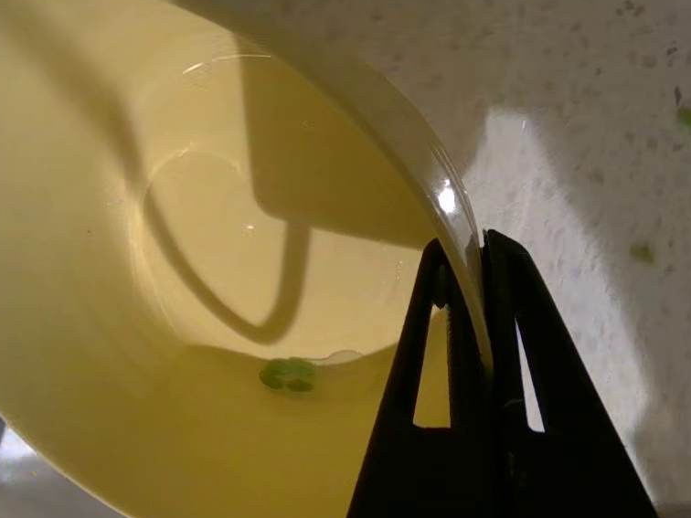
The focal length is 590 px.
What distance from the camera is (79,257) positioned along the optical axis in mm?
183

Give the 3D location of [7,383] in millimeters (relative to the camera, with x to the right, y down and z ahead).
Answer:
(-90, 34, 169)

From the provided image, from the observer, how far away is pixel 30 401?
0.563ft

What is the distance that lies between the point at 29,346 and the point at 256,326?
0.205 feet

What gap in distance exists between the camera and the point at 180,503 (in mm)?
168

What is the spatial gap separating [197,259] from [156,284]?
0.017 m

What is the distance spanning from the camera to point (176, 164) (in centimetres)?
18.0

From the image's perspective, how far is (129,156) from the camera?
178 millimetres

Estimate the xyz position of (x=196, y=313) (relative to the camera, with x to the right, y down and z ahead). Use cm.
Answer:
(-4.8, 1.8, 19.8)

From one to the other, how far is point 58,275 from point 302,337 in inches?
2.85

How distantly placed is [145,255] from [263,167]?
52 millimetres

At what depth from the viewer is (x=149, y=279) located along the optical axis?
19.6cm

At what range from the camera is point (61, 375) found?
178 millimetres

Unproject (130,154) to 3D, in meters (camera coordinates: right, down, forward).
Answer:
(-0.061, -0.030, 0.177)

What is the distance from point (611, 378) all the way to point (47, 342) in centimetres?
17.3

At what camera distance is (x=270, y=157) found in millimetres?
168

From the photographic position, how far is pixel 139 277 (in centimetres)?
19.4

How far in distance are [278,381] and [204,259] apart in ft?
0.148
